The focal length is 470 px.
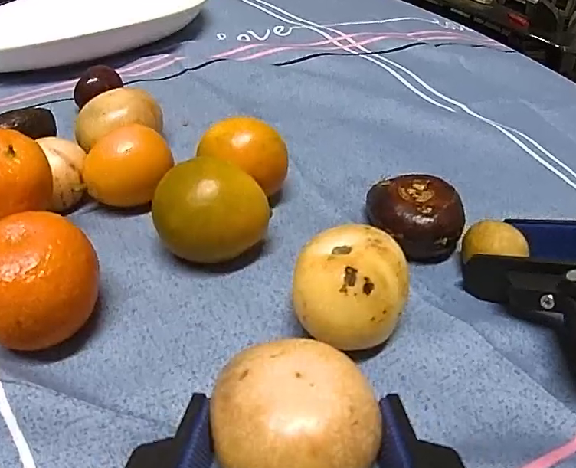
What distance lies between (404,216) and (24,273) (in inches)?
5.37

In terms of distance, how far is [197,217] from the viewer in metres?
0.15

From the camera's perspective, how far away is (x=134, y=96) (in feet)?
0.73

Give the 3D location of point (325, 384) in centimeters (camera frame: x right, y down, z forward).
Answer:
(0.8, 3.4, 10.2)

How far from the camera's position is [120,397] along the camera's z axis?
0.410ft

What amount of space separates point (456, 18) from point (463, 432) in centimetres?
123.7

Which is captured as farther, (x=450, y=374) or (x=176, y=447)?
(x=450, y=374)

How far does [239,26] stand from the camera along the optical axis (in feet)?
1.32

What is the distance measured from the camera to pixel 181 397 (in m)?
0.13

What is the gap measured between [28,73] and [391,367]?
1.115 feet

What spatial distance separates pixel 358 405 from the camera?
0.10 metres

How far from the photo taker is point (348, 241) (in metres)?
0.14

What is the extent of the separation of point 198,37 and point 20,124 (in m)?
0.23

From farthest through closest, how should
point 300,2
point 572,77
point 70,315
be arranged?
point 572,77 > point 300,2 > point 70,315

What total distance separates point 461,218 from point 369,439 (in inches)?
4.47

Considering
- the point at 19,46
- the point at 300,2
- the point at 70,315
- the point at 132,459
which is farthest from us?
the point at 300,2

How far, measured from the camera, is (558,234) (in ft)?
0.55

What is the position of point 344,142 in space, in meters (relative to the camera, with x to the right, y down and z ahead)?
(0.030, -0.049, 0.247)

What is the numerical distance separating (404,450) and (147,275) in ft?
0.37

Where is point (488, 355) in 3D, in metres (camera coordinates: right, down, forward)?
(0.065, 0.038, 0.138)

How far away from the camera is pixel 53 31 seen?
0.40 m

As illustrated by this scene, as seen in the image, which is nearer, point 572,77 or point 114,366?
point 114,366

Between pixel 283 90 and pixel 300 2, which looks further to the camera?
pixel 300 2
